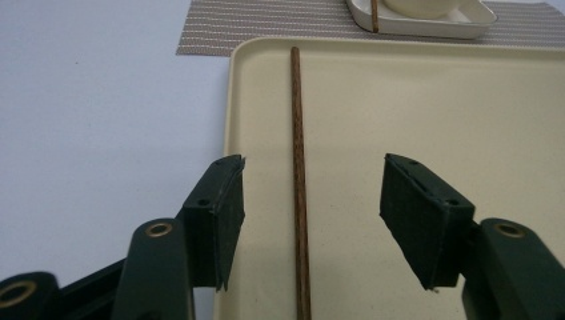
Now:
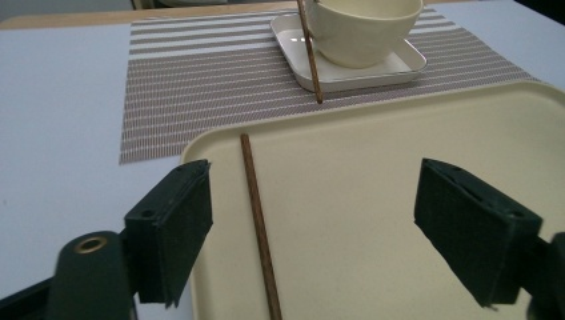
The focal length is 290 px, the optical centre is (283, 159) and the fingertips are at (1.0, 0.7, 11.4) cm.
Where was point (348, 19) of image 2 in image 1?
out of view
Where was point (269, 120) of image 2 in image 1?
[321, 39]
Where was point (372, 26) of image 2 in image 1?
out of view
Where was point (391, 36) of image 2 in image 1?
out of view
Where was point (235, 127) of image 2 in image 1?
[287, 39]
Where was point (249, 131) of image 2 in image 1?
[301, 45]
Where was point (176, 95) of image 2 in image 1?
[237, 11]
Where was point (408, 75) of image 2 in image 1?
[473, 27]
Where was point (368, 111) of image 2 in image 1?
[423, 50]
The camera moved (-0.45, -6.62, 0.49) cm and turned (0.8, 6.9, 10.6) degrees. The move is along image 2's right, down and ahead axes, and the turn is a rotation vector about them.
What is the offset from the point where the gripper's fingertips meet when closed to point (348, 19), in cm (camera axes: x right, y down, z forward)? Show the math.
Same point in image 1: out of view, so can't triangulate
Depth: about 25.8 cm
Right of the camera = (x - centre x) * depth / focal length = (348 - 283) * 25.8 / 290 = 5.8 cm
Down from the camera = (y - centre y) * depth / focal length = (19 - 159) * 25.8 / 290 = -12.5 cm
From the fingertips = (right, down, depth) - fingertips = (5.8, -12.5, 25.8) - (1.0, 0.7, 11.4) = (4.8, -13.2, 14.4) cm
Between the fingers? no
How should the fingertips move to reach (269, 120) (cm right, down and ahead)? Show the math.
Same point in image 1: (321, 39)
Lens distortion: small
Corrected for the turn = (321, 39) rotated by (-0.8, -6.9, -10.6) degrees = (264, 42)
Parallax in y = 42 - 120 = -78 px
Pixels from centre = 42 - 159 = -117 px
Depth = (focal length * move down - pixels from centre * move ahead) / parallax = (290 * (-6.62) - (-117) * 0.49) / (-78) = (-1919.8 - (-57.33)) / (-78) = -1862.47 / (-78) = 23.9 cm
Right of the camera = (x - centre x) * depth / focal length = (269 - 283) * 23.9 / 290 = -1.2 cm
Down from the camera = (y - centre y) * depth / focal length = (120 - 159) * 23.9 / 290 = -3.2 cm
From the fingertips = (right, down, depth) - fingertips = (-1.2, -3.2, 23.9) - (1.0, 0.7, 11.4) = (-2.2, -3.9, 12.5) cm
Between the fingers? no
